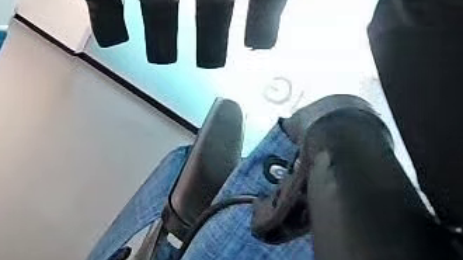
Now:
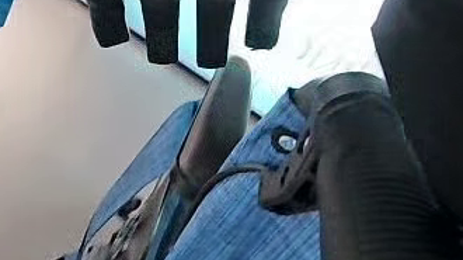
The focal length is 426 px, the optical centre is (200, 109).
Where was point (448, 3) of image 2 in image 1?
on the gripper
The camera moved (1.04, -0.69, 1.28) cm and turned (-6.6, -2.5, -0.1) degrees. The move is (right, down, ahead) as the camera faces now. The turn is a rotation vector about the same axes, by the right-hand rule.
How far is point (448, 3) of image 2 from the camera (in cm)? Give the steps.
Match in image 1: it moves with the camera, so can't triangulate
Depth by eye: about 6.4 cm
